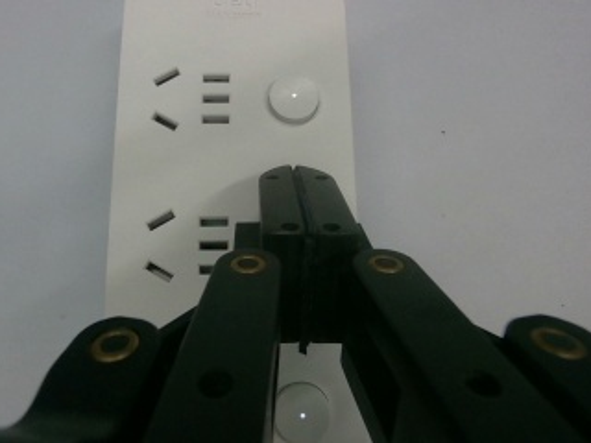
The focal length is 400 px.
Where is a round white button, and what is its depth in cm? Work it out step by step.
Location: (294, 96)
Opposite edges: (268, 99), (318, 99)
Span in pixels = 318 - 268 = 50 px
True span ≈ 1.4 cm
Depth = focal length · true span / span in pixels = 400 · 1.4 / 50 = 11.2 cm
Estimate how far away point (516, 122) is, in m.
0.153
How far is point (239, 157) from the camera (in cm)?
11.2
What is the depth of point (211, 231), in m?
0.108
